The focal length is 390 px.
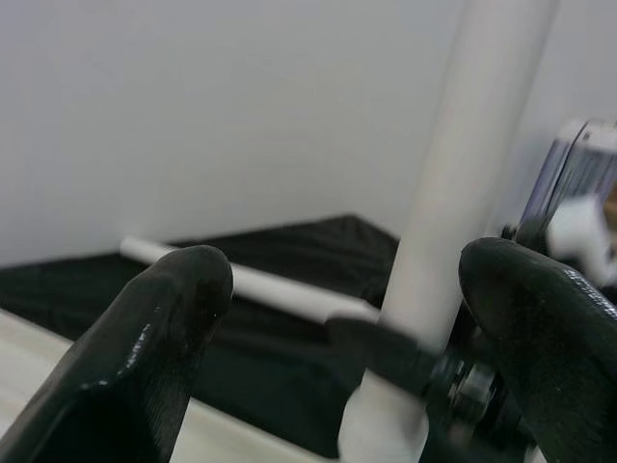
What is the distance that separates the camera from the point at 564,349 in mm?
62

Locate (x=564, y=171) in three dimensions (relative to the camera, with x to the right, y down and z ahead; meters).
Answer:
(0.621, -0.151, 0.969)

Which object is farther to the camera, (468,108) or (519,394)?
(468,108)

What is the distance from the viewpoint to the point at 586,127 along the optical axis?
923 mm

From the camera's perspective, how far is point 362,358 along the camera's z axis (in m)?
0.158

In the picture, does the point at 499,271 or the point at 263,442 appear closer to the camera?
the point at 499,271

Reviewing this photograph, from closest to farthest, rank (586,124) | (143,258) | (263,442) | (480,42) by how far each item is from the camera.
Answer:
(480,42), (263,442), (143,258), (586,124)

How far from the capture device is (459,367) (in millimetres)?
139

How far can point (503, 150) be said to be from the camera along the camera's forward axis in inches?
5.49

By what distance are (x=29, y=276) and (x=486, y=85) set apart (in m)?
0.554

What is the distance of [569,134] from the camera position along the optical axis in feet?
3.139

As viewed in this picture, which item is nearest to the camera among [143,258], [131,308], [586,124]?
[131,308]

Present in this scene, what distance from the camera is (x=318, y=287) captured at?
55.8 cm

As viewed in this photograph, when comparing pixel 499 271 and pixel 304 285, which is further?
pixel 304 285

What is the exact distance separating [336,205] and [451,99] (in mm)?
639

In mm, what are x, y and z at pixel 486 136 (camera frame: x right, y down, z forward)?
(60, -33, 136)

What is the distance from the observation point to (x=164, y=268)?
0.076 metres

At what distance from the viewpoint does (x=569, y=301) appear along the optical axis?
0.064 metres

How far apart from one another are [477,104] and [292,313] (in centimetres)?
37.7

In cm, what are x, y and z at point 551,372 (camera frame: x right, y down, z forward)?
(4.0, 2.4, 6.6)

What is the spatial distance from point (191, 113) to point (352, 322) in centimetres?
45.3

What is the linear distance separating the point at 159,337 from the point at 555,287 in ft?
0.220
